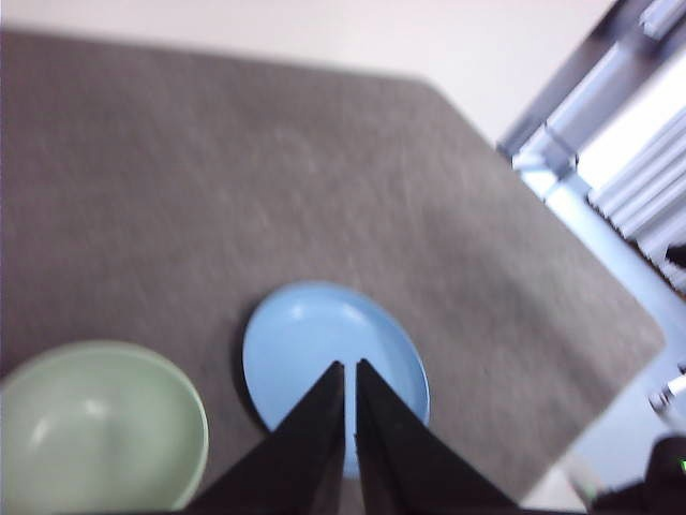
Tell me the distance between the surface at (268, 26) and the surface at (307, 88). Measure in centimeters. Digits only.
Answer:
11.6
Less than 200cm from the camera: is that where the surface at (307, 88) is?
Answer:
Yes.
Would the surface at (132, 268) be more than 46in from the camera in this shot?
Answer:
No.
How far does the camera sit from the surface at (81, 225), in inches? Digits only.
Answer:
18.5
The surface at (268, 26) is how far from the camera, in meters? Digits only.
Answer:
0.821
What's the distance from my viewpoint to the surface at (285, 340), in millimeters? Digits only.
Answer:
491
